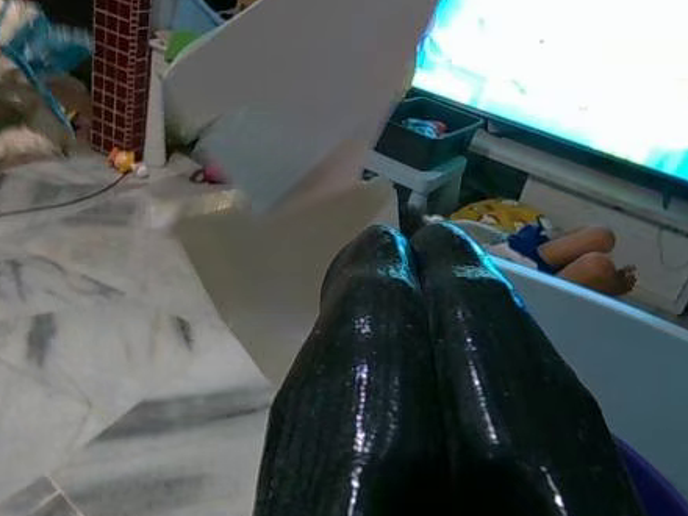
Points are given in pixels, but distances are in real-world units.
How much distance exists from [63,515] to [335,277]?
41.40 inches

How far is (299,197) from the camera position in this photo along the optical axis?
132mm

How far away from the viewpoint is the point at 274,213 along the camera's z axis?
5.28 inches

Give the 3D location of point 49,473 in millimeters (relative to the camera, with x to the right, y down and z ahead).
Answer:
(-456, 331, 1024)

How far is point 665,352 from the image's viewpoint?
56.6 centimetres

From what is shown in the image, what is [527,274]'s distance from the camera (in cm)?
59.9

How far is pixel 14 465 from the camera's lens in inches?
40.44

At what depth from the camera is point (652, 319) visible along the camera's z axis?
57.4 cm

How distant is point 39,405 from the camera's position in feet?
3.692

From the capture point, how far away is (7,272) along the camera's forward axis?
1.392m

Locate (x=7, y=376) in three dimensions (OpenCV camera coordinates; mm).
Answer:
(-599, 208, 1163)

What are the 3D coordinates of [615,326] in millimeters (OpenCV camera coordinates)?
(243, 60, 576)

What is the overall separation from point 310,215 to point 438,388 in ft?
0.246

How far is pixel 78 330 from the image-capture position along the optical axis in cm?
129.0

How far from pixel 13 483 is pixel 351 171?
1.065 m
